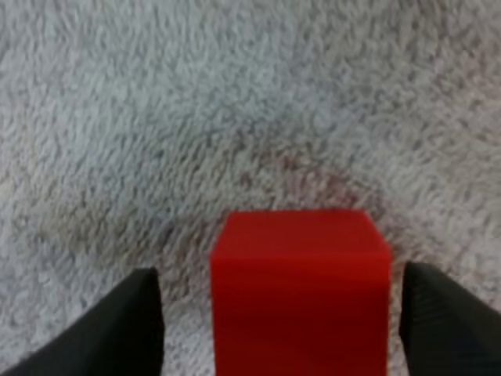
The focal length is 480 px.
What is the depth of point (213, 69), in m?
0.130
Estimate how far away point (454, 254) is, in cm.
14.0
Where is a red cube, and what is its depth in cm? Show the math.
Position in the image: (300, 278)
Edges: (211, 292), (388, 292)
Apparent span = 388 − 211 = 177 px
True span ≈ 3.8 cm
Depth = focal length × true span / apparent span = 480 × 3.8 / 177 = 10.3 cm
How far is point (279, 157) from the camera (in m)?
0.135
